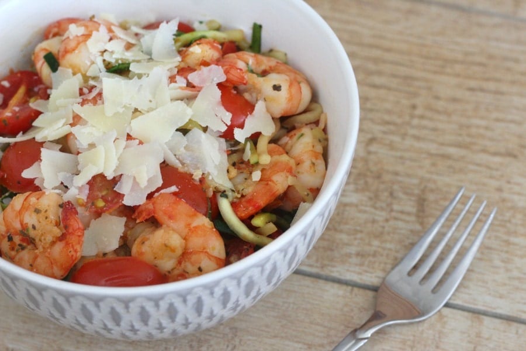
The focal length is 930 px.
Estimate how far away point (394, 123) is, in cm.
43.9
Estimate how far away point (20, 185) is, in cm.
35.5
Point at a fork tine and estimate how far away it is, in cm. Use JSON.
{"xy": [464, 262], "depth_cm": 38.4}
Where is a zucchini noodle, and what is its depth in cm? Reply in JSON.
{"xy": [238, 223], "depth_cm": 34.3}
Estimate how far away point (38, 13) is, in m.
0.396
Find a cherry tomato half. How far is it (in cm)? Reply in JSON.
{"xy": [118, 272], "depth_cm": 31.9}
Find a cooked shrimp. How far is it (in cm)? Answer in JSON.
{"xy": [267, 82], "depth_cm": 36.8}
